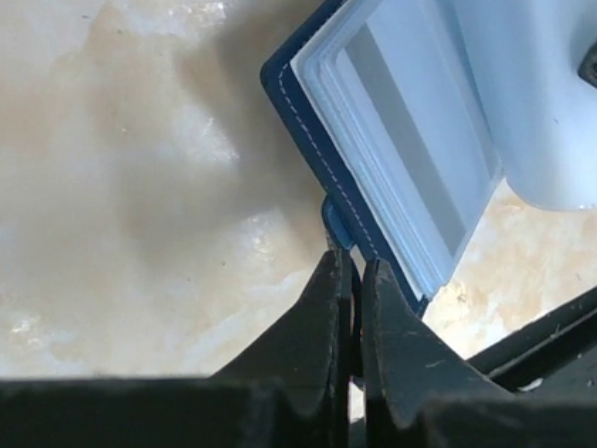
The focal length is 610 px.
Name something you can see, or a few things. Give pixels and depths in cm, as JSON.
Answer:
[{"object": "raised sleeves", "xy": [539, 38], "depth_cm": 17.7}]

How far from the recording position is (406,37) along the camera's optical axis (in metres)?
0.18

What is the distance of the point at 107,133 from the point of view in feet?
0.53

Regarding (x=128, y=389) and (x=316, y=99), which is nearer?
(x=128, y=389)

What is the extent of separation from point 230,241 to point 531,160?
10.3 cm

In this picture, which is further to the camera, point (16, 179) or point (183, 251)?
point (183, 251)

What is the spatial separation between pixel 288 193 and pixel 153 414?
16.3 cm

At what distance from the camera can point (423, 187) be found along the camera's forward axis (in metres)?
0.18

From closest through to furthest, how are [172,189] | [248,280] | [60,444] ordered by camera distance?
1. [60,444]
2. [172,189]
3. [248,280]

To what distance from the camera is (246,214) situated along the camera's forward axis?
7.50 inches

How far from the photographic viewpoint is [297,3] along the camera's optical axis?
0.18 m

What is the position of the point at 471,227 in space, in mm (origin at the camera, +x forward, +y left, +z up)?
(204, -59, -1)

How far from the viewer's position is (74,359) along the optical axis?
177 millimetres

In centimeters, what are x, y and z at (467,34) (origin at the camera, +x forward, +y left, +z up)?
(19.1, -5.4, 6.1)

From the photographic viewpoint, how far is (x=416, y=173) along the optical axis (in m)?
0.18

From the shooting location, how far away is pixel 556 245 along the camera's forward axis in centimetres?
27.7

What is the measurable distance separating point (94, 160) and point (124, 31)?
0.03m

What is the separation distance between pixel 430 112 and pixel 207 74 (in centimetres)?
6.7
